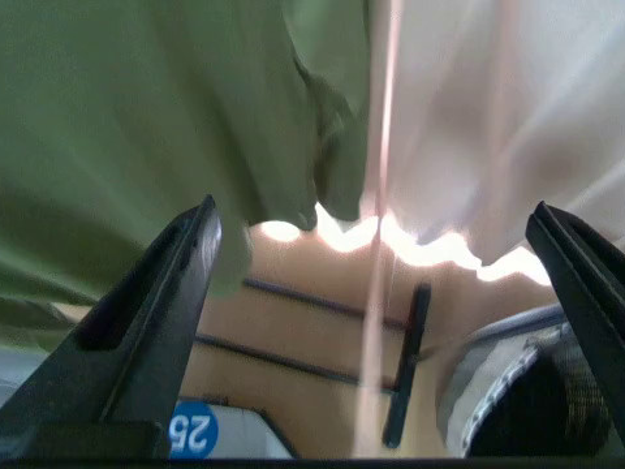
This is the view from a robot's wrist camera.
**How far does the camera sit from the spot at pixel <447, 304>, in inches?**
39.6 in

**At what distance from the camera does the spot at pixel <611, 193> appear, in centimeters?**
62.9 cm

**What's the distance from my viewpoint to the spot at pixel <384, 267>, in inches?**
40.5 in

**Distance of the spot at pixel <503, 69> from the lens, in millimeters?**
446 mm

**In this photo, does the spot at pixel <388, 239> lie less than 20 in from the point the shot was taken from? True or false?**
false

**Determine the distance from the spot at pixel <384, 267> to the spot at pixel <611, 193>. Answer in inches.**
20.4 in

